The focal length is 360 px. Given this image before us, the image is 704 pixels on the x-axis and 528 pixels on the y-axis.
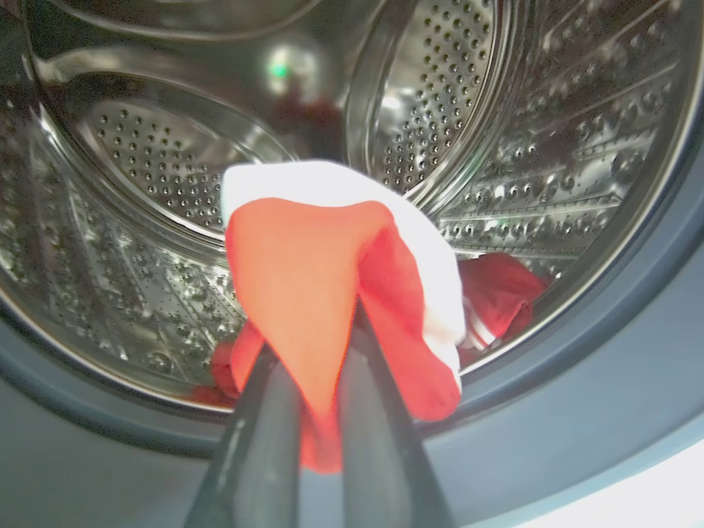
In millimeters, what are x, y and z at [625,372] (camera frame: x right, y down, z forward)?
(151, 60, 208)

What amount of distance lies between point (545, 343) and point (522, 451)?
7.5 cm

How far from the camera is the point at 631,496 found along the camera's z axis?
21.4 centimetres

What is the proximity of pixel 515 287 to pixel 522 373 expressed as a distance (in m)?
0.082

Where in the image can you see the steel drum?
(156,160)

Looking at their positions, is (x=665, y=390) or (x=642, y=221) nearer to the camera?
(x=665, y=390)

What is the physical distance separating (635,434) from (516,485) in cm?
6.7

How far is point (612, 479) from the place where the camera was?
189mm

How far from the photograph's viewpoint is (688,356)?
0.183 m

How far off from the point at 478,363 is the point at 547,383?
5.1 centimetres

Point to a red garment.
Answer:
[302, 279]

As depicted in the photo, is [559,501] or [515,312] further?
[515,312]

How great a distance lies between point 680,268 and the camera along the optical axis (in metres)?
0.199

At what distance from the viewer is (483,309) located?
11.86 inches

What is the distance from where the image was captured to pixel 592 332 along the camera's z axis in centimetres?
23.6

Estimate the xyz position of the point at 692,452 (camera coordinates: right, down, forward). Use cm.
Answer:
(16.5, 9.1, 17.9)

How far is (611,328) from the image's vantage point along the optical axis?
0.223 meters

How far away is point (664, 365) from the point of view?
19.2cm

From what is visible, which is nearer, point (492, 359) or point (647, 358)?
point (647, 358)
